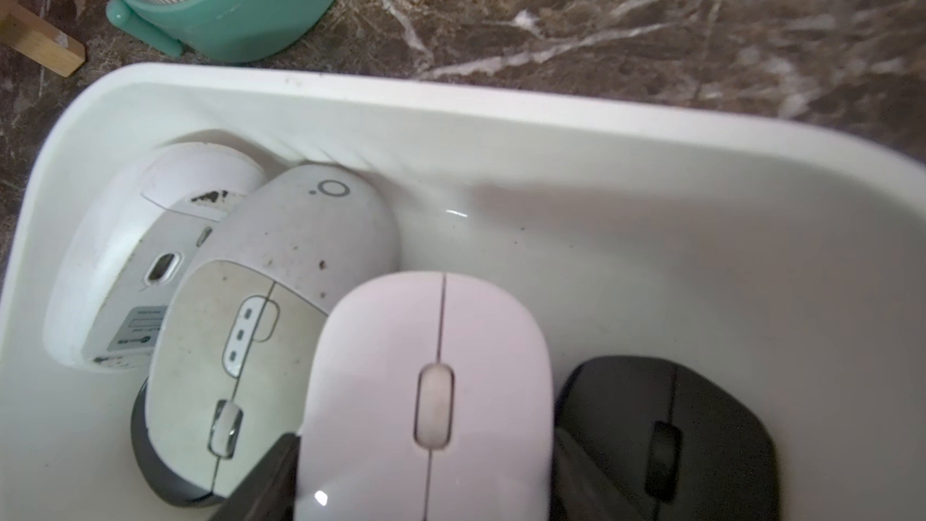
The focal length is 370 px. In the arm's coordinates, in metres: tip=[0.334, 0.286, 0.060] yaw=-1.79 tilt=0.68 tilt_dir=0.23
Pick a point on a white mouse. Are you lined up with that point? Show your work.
White mouse: at (431, 371)
Spot straight below the gripper: (419, 454)
Error right in the picture ≈ 0.007 m
Error up in the picture ≈ 0.022 m
Picture right, in the arm's axes = (cos(yaw), sin(yaw)) = (cos(-1.79), sin(-1.79)) = (-0.217, -0.976)
Picture up, in the arm's axes = (-sin(yaw), cos(yaw)) = (0.976, -0.217)
Move = error right × picture right + error up × picture up = 0.007 × (-0.217, -0.976) + 0.022 × (0.976, -0.217) = (0.020, -0.012) m
Target = tip + move = (0.334, 0.286) + (0.020, -0.012) = (0.354, 0.274) m
Distance to move = √(0.020² + (-0.012)²) = 0.023 m
Lined up (within 0.02 m)? 0.023 ≥ 0.02, so no
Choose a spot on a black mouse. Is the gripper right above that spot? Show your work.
Black mouse: at (673, 439)
Spot straight below the gripper: (419, 454)
Error right in the picture ≈ 0.062 m
Error up in the picture ≈ 0.005 m
Picture right, in the arm's axes = (cos(yaw), sin(yaw)) = (cos(-1.79), sin(-1.79)) = (-0.217, -0.976)
Picture up, in the arm's axes = (-sin(yaw), cos(yaw)) = (0.976, -0.217)
Move = error right × picture right + error up × picture up = 0.062 × (-0.217, -0.976) + 0.005 × (0.976, -0.217) = (-0.009, -0.062) m
Target = tip + move = (0.334, 0.286) + (-0.009, -0.062) = (0.325, 0.224) m
Distance to move = √((-0.009)² + (-0.062)²) = 0.063 m
Lined up (within 0.02 m)? 0.063 ≥ 0.02, so no
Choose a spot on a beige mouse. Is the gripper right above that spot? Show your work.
Beige mouse: at (261, 326)
Spot straight below the gripper: (419, 454)
Error right in the picture ≈ -0.047 m
Error up in the picture ≈ 0.030 m
Picture right, in the arm's axes = (cos(yaw), sin(yaw)) = (cos(-1.79), sin(-1.79)) = (-0.217, -0.976)
Picture up, in the arm's axes = (-sin(yaw), cos(yaw)) = (0.976, -0.217)
Move = error right × picture right + error up × picture up = -0.047 × (-0.217, -0.976) + 0.030 × (0.976, -0.217) = (0.039, 0.039) m
Target = tip + move = (0.334, 0.286) + (0.039, 0.039) = (0.373, 0.325) m
Distance to move = √(0.039² + 0.039²) = 0.055 m
Lined up (within 0.02 m)? 0.055 ≥ 0.02, so no
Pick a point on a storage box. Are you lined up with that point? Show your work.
Storage box: at (465, 104)
Spot straight below the gripper: (419, 454)
Error right in the picture ≈ 0.017 m
Error up in the picture ≈ 0.076 m
Picture right, in the arm's axes = (cos(yaw), sin(yaw)) = (cos(-1.79), sin(-1.79)) = (-0.217, -0.976)
Picture up, in the arm's axes = (-sin(yaw), cos(yaw)) = (0.976, -0.217)
Move = error right × picture right + error up × picture up = 0.017 × (-0.217, -0.976) + 0.076 × (0.976, -0.217) = (0.070, -0.033) m
Target = tip + move = (0.334, 0.286) + (0.070, -0.033) = (0.404, 0.253) m
Distance to move = √(0.070² + (-0.033)²) = 0.077 m
Lined up (within 0.02 m)? 0.077 ≥ 0.02, so no
